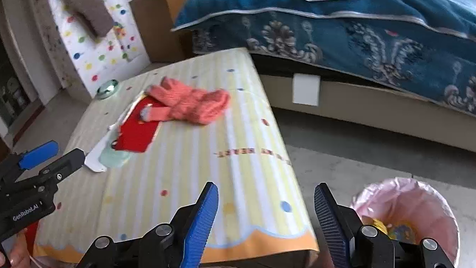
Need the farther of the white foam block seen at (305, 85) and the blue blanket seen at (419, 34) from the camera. the white foam block
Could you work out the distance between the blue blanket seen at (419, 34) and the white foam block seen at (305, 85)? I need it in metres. 0.368 m
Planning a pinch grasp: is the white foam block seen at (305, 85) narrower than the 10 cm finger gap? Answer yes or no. yes
